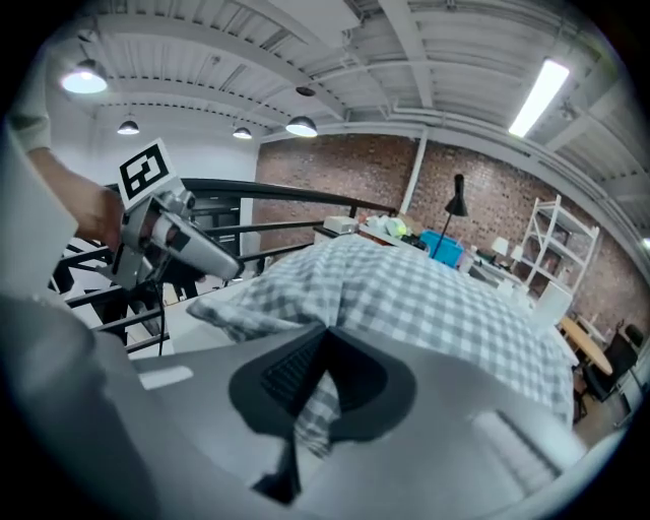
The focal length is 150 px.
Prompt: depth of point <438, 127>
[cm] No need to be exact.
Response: About 186cm from the camera.

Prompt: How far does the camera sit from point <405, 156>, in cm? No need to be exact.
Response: I'd say 239cm.

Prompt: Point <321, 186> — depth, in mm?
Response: Depth: 3700mm.

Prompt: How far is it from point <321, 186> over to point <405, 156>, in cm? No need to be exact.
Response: About 208cm, straight-line.

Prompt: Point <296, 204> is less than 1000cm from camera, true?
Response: Yes

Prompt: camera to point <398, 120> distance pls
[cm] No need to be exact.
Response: The camera is 221cm from point <398, 120>.

